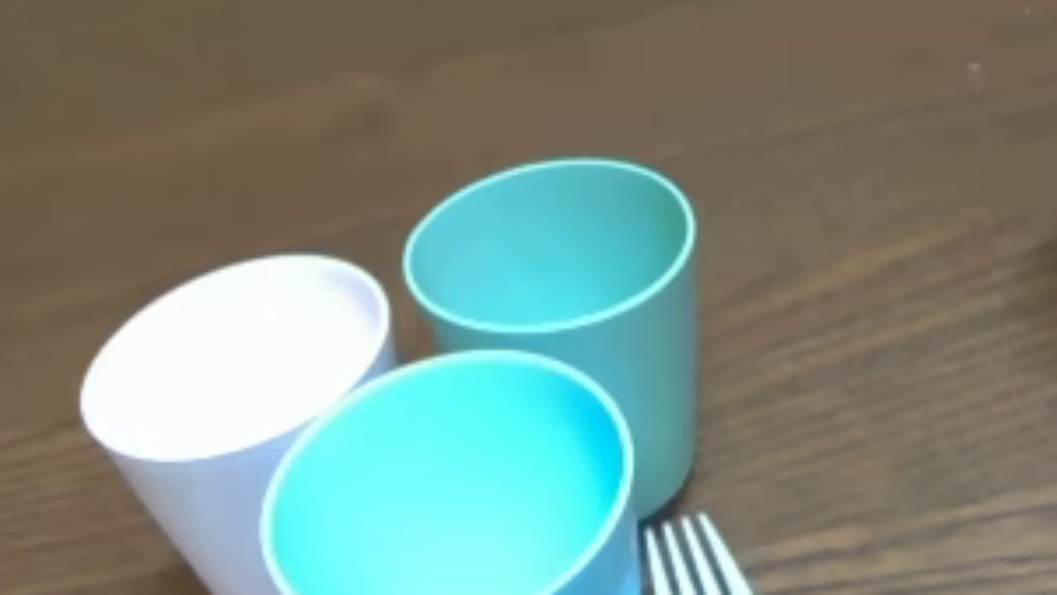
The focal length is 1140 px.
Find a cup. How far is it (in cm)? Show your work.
Position in the image: (236, 358)
Edges: (184, 554), (273, 255)
Apparent size = √((273 - 184)² + (554 - 255)²) = 312 px
Real size ≈ 7.8 cm
Depth = focal length × real size / apparent size = 1140 × 7.8 / 312 = 28.5 cm
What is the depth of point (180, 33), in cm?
59.3
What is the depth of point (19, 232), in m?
0.536
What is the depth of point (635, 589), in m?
0.230
